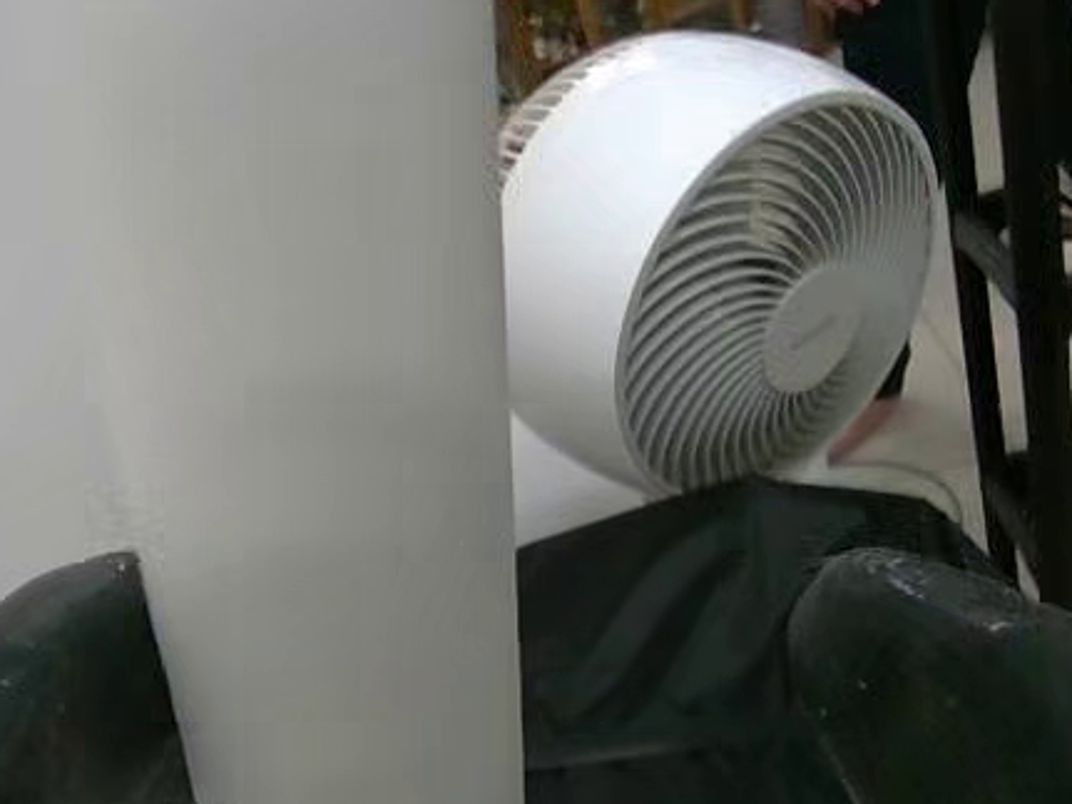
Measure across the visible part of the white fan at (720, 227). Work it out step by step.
Physical size: about 26.4 cm
Edges: (711, 36), (734, 476)
Size in the image = sqrt((734 - 711)^2 + (476 - 36)^2) = 441 px
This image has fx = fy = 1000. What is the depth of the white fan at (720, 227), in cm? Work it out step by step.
Distance from the camera = focal length * physical size / size in the image = 1000 * 26.4 / 441 = 59.9 cm
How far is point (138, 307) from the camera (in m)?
0.07
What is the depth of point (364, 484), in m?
0.07
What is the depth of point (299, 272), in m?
0.07
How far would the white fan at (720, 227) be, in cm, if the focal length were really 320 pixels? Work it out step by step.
Distance from the camera = focal length * physical size / size in the image = 320 * 26.4 / 441 = 19.2 cm
